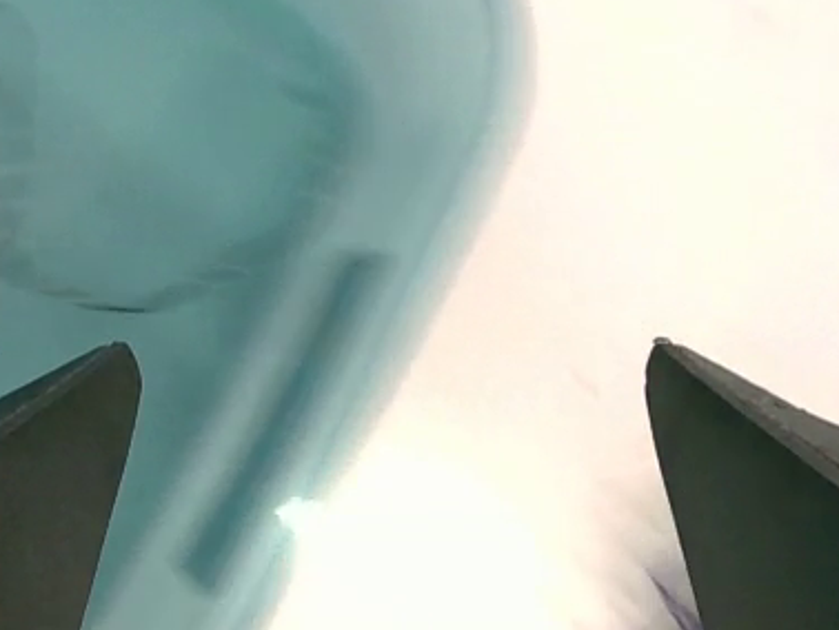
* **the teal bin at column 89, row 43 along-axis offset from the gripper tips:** 21.8 cm
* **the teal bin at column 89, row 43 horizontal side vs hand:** left
